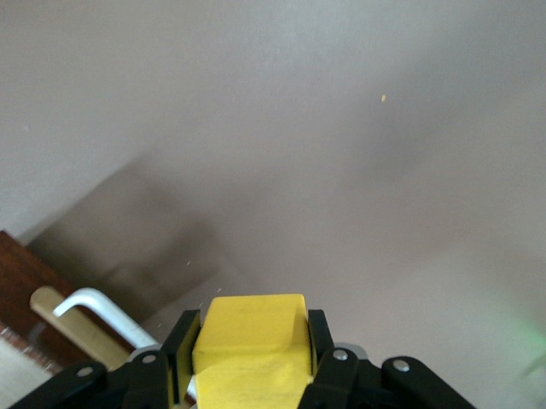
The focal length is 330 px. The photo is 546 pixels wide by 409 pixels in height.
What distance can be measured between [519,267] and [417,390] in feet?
1.57

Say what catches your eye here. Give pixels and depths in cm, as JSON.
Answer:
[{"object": "handle", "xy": [95, 308], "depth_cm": 27.1}, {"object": "block", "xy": [252, 342], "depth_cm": 13.2}]

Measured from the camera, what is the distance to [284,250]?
426 mm

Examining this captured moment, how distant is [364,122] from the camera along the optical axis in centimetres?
38.8

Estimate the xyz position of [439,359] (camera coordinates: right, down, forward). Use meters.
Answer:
(0.250, 0.233, 0.495)

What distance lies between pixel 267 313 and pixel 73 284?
36.7cm

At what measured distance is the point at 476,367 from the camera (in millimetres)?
506

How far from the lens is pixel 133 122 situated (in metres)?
0.37

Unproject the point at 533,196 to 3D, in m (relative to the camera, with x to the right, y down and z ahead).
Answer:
(0.342, -0.013, 0.432)

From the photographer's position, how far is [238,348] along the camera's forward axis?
0.13 m

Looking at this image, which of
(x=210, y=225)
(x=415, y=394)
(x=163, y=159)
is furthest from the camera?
(x=210, y=225)

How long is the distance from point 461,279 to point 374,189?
7.52 inches

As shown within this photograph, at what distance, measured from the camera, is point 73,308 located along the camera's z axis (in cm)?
28.6

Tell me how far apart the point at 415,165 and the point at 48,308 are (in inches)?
16.01

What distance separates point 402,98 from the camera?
38.4 cm

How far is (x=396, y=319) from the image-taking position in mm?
469

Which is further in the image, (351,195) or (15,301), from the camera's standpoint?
(351,195)

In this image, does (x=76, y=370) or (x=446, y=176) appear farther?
(x=446, y=176)
